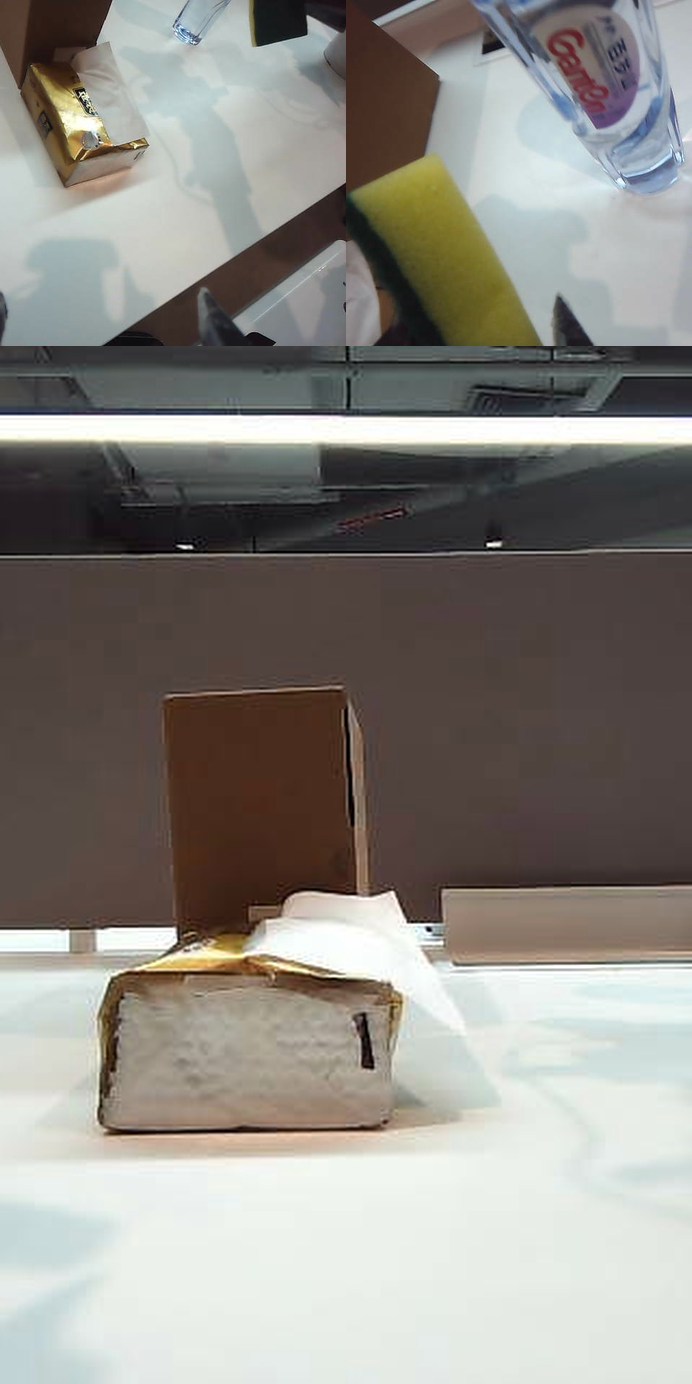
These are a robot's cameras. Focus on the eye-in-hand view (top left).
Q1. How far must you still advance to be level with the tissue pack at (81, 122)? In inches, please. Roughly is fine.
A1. Approximately 11 in

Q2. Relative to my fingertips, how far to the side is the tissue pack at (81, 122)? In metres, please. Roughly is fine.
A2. Left by 0.05 m

